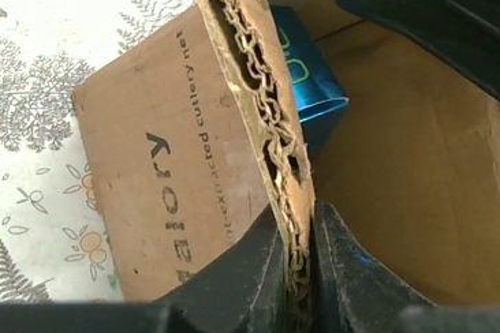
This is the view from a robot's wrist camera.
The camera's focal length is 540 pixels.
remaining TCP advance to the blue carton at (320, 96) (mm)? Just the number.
57
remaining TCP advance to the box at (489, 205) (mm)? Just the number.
47
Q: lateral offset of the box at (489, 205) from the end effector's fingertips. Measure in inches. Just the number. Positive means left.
-3.1
